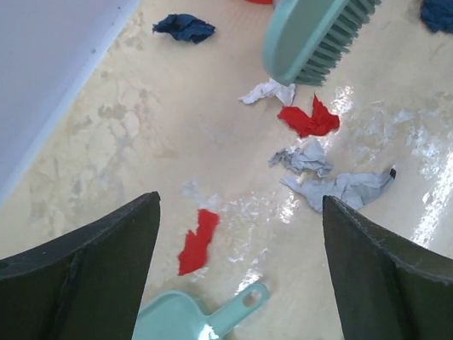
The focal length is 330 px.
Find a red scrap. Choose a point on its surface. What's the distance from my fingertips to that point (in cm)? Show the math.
Where the fingertips would meet: pixel (239, 205), depth ≈ 14.8 cm
Red scrap: pixel (322, 122), depth ≈ 45.0 cm
Ahead = object depth − fingertip depth = 45.0 − 14.8 = 30.2 cm
Right of the fingertips ≈ 9.5 cm
Down from the fingertips ≈ -6.2 cm
Total distance = √(ahead² + right² + down²) = √(30.2² + 9.5² + (-6.2)²) = 32.3 cm
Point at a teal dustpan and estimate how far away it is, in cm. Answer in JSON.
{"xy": [172, 324], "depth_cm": 40.8}
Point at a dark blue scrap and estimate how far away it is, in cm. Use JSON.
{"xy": [452, 15], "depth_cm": 45.6}
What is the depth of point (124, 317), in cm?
10.7
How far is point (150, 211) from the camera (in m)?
0.13
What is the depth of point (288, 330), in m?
0.39
